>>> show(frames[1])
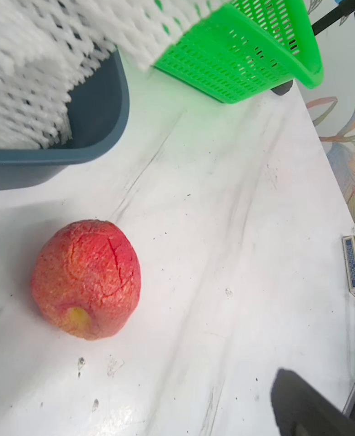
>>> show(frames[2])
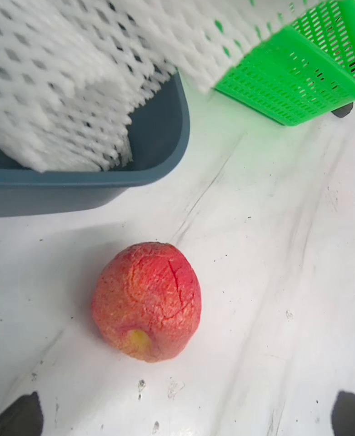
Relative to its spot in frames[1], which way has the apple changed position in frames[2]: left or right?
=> Right.
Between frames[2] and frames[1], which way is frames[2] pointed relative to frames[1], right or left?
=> Left.
